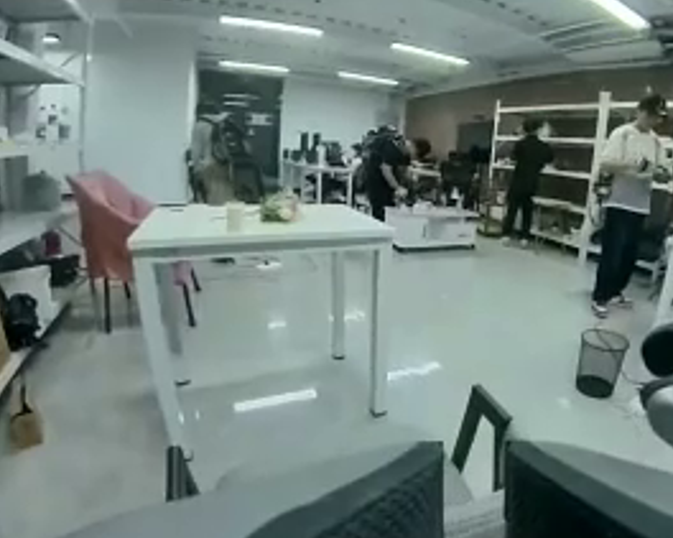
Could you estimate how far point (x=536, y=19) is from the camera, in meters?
3.63 m.

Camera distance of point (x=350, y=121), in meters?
5.85 m.

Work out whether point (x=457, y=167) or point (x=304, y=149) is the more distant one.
Point (x=304, y=149).

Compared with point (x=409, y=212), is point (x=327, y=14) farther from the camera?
Yes.

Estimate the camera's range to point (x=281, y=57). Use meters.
5.48 m.

